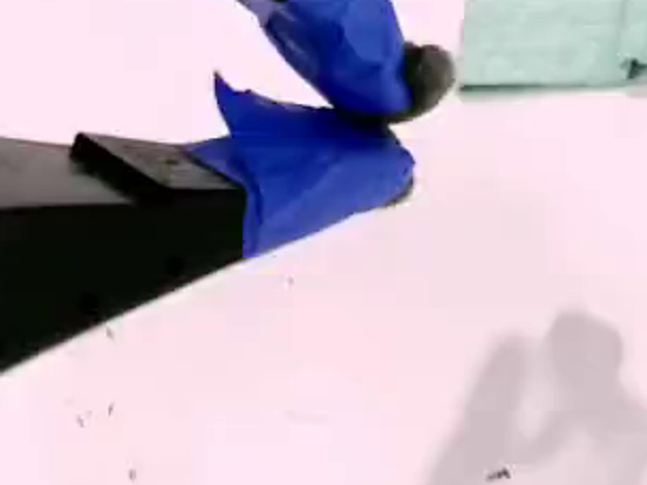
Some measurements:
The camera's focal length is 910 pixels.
The segment joining the surface at (505, 173) and the surface at (565, 77) has a length of 2.7 centimeters.
The estimated depth of the surface at (254, 437) from the camera is 23.5 centimeters.
The photo places the surface at (565, 77) at a depth of 19.6 centimeters.
In this image, the depth of the surface at (505, 173) is roughly 20.2 centimeters.
The surface at (573, 341) sits 17.9 centimeters from the camera.
From the surface at (496, 222) to the surface at (526, 424) it is 4.9 centimeters.
The distance from the camera to the surface at (620, 220) comes out to 17.9 centimeters.
